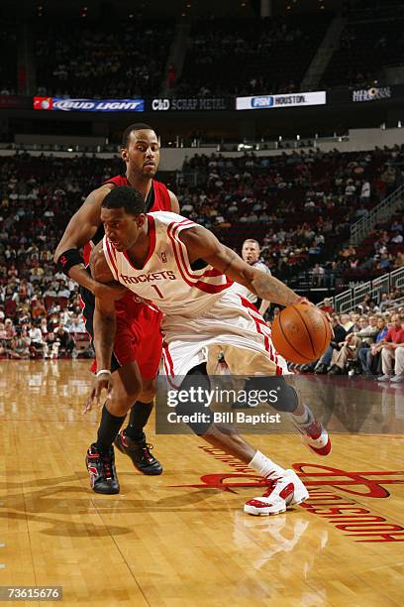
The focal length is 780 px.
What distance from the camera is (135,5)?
3294 cm

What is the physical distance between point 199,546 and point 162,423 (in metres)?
4.35

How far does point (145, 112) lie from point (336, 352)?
19.0 meters

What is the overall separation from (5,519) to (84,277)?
4.01ft

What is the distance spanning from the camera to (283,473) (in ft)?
12.7

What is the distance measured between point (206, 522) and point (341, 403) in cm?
553

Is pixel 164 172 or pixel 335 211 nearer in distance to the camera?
pixel 335 211

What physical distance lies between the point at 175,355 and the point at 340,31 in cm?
2926

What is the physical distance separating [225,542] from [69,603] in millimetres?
939

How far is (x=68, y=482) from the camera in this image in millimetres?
4438

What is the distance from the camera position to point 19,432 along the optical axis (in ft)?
20.9

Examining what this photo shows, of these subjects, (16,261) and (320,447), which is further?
(16,261)

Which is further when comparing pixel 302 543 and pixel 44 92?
pixel 44 92

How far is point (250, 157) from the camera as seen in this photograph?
29.0 metres

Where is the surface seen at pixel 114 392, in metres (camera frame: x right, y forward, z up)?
(-0.47, 4.21, -0.48)

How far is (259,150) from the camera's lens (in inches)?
1164

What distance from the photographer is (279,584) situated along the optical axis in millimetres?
2557

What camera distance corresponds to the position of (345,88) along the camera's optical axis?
27391 mm

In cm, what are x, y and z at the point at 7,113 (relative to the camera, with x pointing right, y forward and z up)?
(-755, 3027, 735)

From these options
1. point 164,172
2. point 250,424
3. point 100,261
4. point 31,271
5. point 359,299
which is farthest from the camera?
point 164,172

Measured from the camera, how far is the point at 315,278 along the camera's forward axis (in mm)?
19234

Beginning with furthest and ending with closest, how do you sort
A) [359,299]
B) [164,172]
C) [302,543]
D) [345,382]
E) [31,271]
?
[164,172] → [31,271] → [359,299] → [345,382] → [302,543]

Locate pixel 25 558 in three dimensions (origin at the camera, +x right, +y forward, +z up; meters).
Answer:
(-0.65, 2.87, -0.94)
